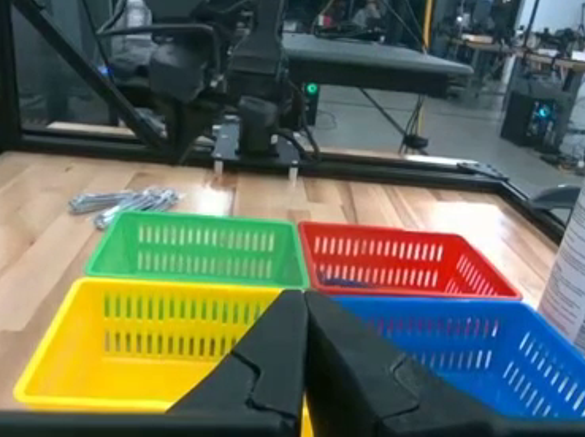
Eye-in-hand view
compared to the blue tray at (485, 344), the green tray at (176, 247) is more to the left in this shot.
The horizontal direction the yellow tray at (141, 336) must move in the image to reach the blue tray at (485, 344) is right.
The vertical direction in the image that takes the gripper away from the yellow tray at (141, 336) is up.
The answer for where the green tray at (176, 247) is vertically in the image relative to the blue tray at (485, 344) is up.
